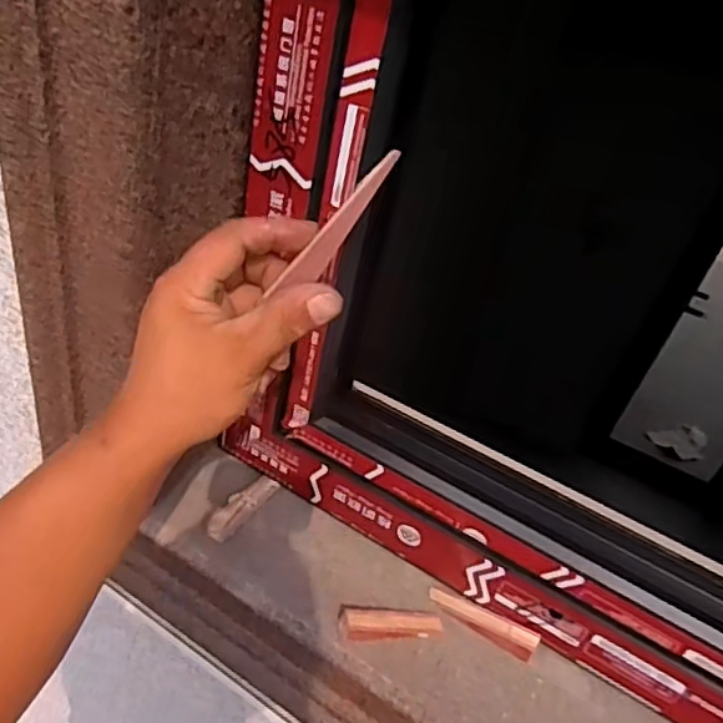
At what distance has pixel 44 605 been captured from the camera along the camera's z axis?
1.182 ft

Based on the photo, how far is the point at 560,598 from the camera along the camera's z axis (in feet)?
1.964

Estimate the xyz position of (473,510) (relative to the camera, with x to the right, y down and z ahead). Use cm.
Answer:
(8.6, 12.7, 61.4)

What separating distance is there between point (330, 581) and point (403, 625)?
76 millimetres

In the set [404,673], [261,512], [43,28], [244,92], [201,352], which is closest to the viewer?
[201,352]

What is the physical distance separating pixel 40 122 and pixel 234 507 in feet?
1.244

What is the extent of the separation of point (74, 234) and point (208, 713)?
66.1cm

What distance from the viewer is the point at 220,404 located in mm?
387

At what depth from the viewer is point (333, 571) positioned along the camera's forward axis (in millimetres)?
656

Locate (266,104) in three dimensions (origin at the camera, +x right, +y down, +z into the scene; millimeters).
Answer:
(-73, -180, 502)

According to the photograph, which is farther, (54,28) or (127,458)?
(54,28)

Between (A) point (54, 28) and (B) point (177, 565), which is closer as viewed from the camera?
(A) point (54, 28)

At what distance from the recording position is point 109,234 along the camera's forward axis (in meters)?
0.481

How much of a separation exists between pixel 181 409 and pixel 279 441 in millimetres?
309

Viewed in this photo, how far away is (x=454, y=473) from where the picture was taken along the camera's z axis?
65.3 cm

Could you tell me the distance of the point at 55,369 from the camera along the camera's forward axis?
0.577m

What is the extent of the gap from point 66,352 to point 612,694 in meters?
0.536

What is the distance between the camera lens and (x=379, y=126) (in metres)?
0.480

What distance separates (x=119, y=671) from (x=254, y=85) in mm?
851

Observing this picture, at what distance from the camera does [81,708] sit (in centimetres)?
116.2

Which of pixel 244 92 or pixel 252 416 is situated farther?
pixel 252 416

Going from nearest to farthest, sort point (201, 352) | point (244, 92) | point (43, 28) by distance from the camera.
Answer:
1. point (201, 352)
2. point (43, 28)
3. point (244, 92)

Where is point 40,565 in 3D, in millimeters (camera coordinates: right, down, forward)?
(-175, 111, 355)
